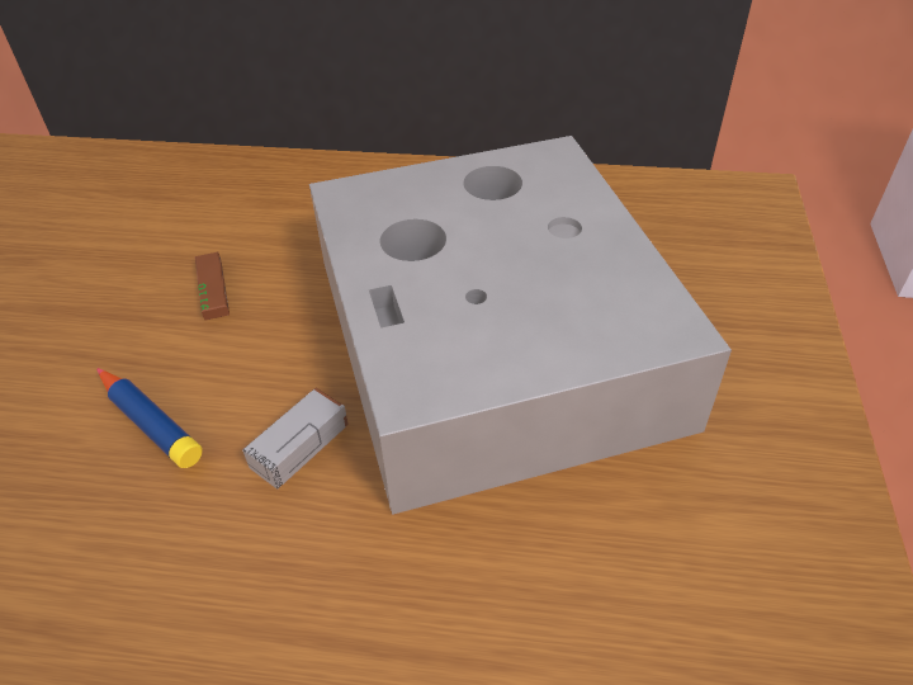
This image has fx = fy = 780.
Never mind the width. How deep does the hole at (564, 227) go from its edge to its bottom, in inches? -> roughly 0.2 inches
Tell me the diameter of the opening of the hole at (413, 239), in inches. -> roughly 1.5 inches
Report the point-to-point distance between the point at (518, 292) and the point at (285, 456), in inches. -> roughly 5.6 inches
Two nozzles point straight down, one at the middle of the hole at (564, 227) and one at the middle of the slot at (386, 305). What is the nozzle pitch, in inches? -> roughly 4.5 inches
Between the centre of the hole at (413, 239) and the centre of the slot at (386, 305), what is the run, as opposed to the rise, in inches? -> roughly 2.1 inches
